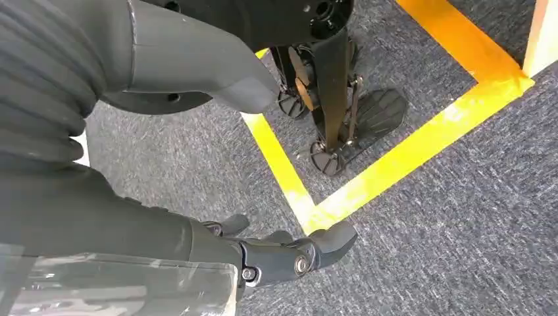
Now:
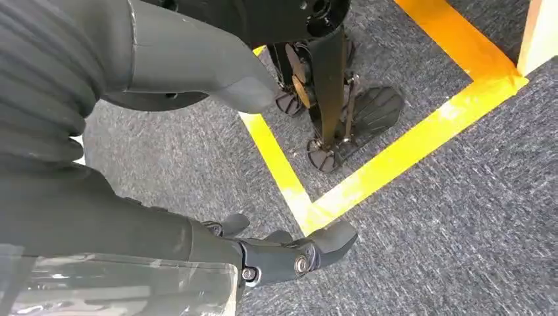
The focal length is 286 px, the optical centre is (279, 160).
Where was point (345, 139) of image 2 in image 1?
[349, 142]
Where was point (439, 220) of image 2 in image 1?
[444, 224]
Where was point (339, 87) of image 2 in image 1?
[342, 89]
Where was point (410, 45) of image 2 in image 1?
[414, 47]
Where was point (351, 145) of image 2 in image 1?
[354, 148]
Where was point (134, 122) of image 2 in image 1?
[138, 125]
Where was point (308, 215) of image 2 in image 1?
[312, 218]
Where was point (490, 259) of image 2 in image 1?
[496, 263]
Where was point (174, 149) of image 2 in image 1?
[178, 152]
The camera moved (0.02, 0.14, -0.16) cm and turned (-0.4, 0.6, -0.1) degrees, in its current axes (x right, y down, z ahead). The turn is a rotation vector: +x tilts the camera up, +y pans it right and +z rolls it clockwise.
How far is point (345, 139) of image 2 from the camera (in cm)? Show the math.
Match in image 1: (349, 142)
Lens distortion: small
With the camera's turn undone = (349, 142) rotated by (0.4, -0.6, 0.1) degrees = (346, 140)
Disparity in x = 346 - 345 = 1 px, too small to triangulate
Depth by eye ≈ 61.0 cm
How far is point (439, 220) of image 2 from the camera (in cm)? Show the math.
Match in image 1: (444, 224)
Lens distortion: small
With the camera's turn undone = (444, 224) rotated by (0.4, -0.6, 0.1) degrees = (440, 222)
Disparity in y = 222 - 220 = 2 px, too small to triangulate
Depth by eye ≈ 53.8 cm
